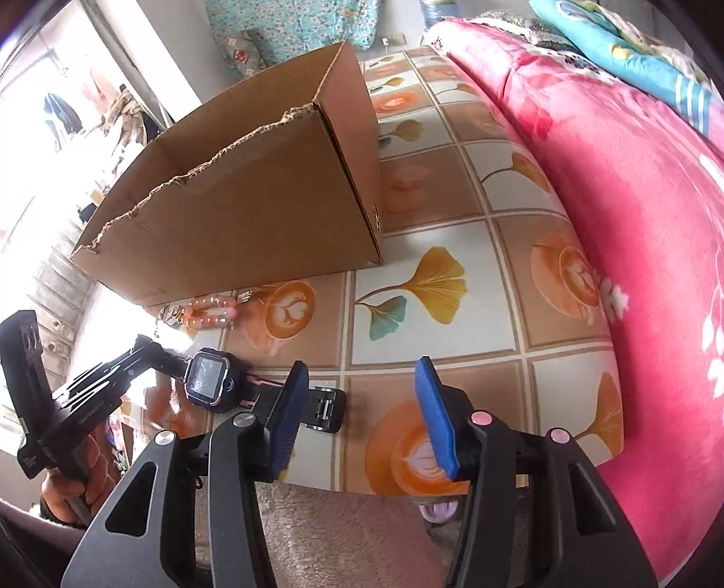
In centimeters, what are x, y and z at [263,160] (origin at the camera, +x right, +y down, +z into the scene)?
(-4.2, -6.1, 10.7)

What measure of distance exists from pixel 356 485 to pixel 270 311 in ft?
0.422

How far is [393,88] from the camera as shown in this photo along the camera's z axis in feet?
1.090

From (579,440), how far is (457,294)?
0.110 m

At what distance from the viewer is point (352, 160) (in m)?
0.125

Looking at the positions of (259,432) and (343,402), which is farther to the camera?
(343,402)

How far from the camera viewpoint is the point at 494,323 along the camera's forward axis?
5.42 inches

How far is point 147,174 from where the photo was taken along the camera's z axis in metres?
0.266

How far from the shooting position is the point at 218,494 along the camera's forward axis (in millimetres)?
46

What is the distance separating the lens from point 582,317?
0.121 m

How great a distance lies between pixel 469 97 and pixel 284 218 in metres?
0.296

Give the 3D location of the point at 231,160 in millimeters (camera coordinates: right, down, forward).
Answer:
(-58, -63, 105)

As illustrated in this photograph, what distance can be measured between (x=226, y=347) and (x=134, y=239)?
0.108m

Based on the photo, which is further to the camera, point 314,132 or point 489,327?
point 489,327

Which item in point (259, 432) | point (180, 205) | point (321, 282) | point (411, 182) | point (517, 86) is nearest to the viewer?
point (259, 432)

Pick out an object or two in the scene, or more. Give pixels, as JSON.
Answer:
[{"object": "pink floral blanket", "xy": [634, 203]}, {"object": "turquoise patterned cloth", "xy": [611, 54]}]

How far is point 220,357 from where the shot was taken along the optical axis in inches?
6.64

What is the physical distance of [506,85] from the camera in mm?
263
